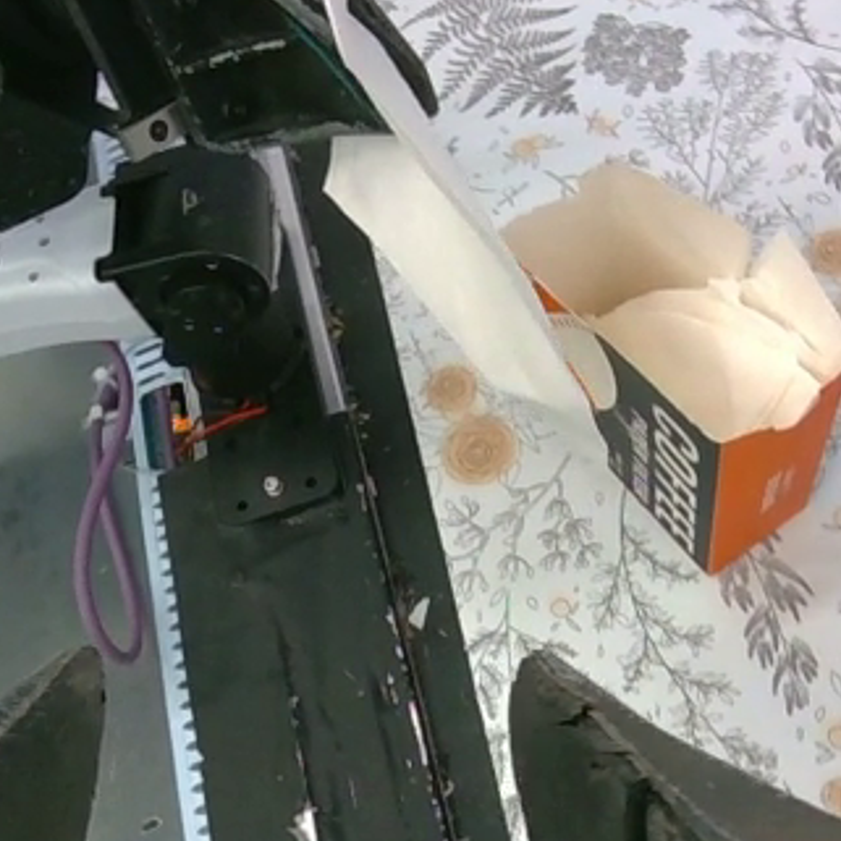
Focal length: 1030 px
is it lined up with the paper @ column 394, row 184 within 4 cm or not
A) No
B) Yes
B
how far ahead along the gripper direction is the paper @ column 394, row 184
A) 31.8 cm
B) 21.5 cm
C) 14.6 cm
C
